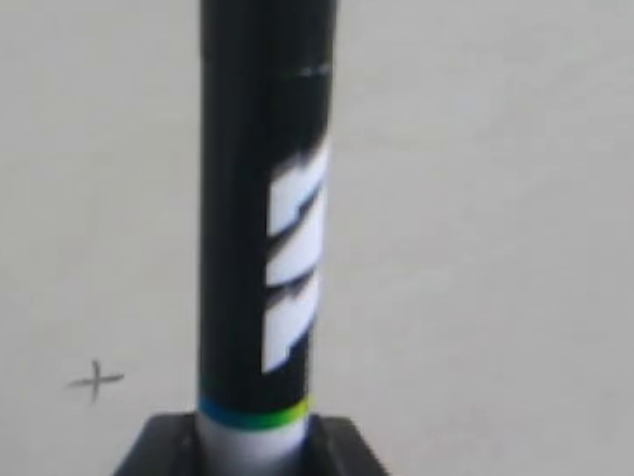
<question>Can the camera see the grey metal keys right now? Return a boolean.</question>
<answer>false</answer>
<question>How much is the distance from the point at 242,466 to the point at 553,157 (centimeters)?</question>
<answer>Best guess: 10.0 cm.</answer>
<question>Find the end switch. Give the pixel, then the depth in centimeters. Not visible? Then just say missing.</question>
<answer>missing</answer>
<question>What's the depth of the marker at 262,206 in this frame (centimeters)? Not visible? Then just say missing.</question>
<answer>I'd estimate 9.1 cm.</answer>
